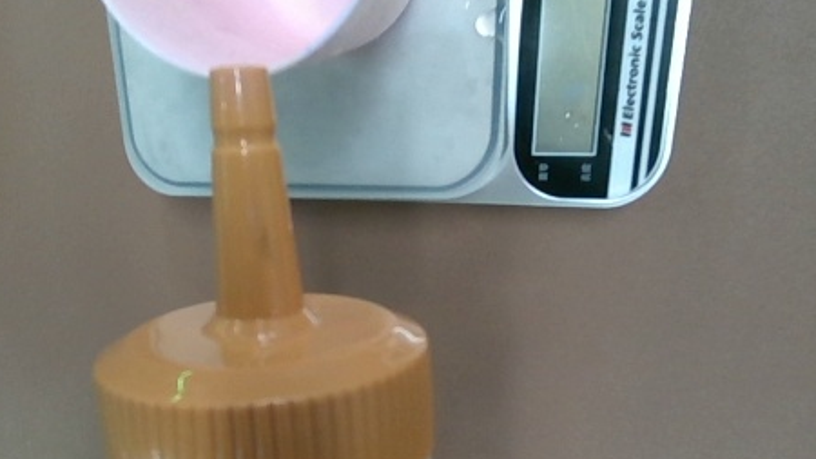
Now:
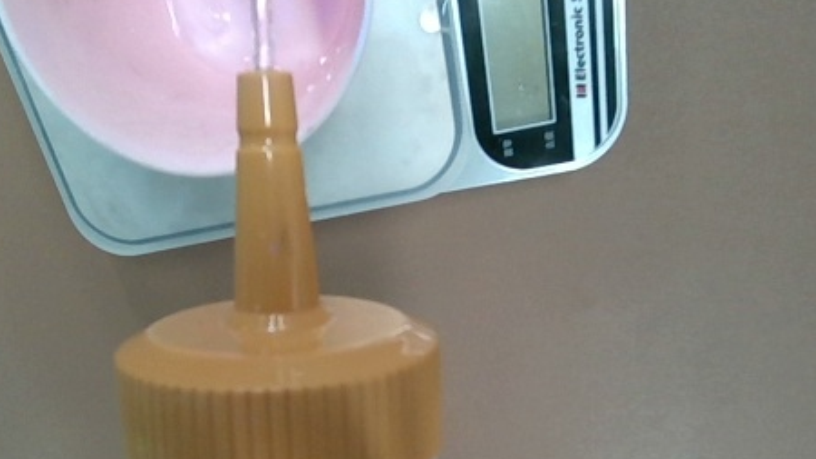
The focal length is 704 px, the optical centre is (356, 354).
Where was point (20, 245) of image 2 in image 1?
[86, 176]
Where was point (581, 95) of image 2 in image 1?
[625, 133]
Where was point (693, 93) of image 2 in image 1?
[747, 163]
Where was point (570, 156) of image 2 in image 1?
[603, 193]
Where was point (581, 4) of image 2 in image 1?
[640, 43]
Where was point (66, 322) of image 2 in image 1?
[106, 258]
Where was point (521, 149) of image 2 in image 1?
[556, 176]
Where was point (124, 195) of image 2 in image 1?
[176, 136]
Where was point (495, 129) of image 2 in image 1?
[534, 151]
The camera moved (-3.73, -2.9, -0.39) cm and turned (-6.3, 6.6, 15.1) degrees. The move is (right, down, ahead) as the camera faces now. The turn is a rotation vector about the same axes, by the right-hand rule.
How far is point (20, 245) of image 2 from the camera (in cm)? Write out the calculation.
Same point in image 1: (86, 176)
Lens distortion: small
Corrected for the turn = (86, 176) rotated by (6.3, -6.6, -15.1) degrees = (-73, 175)
Disparity in x = -73 - 20 = -93 px
Pixels from centre = -73 - 356 = -429 px
Depth = (focal length * move right - pixels from centre * move ahead) / disparity = (704 * (-3.73) - (-429) * (-0.39)) / (-93) = (-2625.92 - 167.31) / (-93) = -2793.23 / (-93) = 30.0 cm
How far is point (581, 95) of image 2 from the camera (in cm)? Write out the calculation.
Same point in image 1: (625, 133)
Lens distortion: small
Corrected for the turn = (625, 133) rotated by (6.3, -6.6, -15.1) degrees = (470, 0)
Disparity in x = 470 - 581 = -111 px
Pixels from centre = 470 - 356 = 114 px
Depth = (focal length * move right - pixels from centre * move ahead) / disparity = (704 * (-3.73) - 114 * (-0.39)) / (-111) = (-2625.92 - (-44.46)) / (-111) = -2581.46 / (-111) = 23.3 cm
